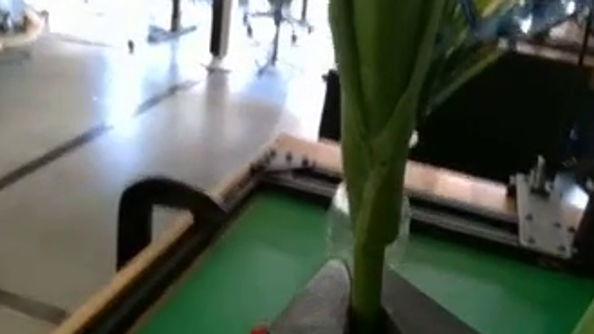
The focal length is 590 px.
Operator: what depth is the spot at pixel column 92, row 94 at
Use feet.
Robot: It's 10.7 feet away.
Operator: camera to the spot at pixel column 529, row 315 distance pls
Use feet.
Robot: Its depth is about 1.7 feet.
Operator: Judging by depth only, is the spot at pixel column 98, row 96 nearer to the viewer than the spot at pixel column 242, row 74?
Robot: yes
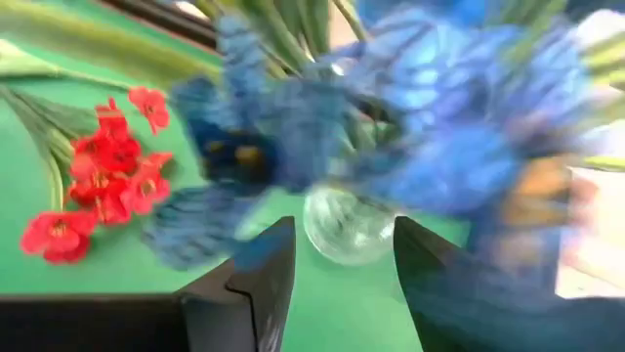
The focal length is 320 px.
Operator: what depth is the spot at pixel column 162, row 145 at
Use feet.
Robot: It's 1.0 feet away.
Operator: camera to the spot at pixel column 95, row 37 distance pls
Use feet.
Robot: Its depth is about 1.1 feet.
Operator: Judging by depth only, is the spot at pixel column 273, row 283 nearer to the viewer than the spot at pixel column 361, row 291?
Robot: yes
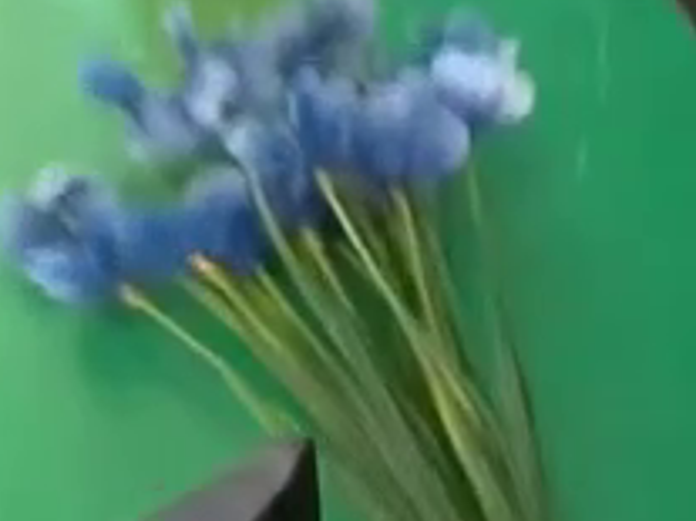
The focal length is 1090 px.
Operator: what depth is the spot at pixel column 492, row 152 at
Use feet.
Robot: It's 0.9 feet away.
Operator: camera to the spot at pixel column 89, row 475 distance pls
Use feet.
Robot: Its depth is about 0.8 feet.
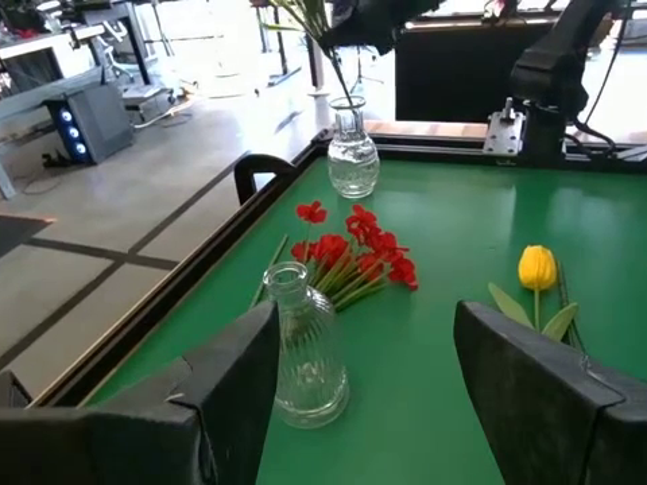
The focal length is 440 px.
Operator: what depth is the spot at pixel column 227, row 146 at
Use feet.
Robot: It's 10.7 feet away.
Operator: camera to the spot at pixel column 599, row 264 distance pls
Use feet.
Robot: Its depth is about 1.5 feet.
